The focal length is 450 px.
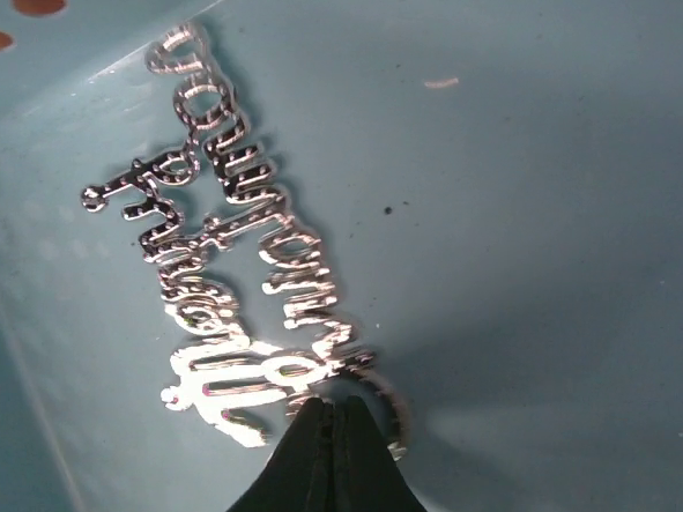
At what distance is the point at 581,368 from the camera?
0.08 m

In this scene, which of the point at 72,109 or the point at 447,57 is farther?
the point at 72,109

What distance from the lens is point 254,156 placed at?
0.10m

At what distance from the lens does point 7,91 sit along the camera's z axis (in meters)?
0.10

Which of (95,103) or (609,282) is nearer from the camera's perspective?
(609,282)

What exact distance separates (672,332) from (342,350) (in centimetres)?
6.0

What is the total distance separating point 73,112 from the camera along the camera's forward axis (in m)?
0.11

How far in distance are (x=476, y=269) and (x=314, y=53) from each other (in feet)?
0.17

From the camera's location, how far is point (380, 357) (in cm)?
9.5

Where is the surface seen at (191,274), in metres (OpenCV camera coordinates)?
(-0.036, 0.004, 0.106)

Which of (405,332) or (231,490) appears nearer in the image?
(405,332)

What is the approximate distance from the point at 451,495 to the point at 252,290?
0.06 meters

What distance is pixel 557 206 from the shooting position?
0.258 feet

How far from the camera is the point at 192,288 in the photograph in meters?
0.11

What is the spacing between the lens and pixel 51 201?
11.6cm

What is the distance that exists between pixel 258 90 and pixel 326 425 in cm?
6.9

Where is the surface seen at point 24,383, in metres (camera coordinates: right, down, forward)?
(-0.094, 0.038, 0.130)

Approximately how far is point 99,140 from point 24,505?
0.10 meters

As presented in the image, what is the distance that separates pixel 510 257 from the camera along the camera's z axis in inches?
3.26

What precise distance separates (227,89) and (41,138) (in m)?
0.06

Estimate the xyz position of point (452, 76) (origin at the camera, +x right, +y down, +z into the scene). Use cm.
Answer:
(2.0, -3.2, 8.0)
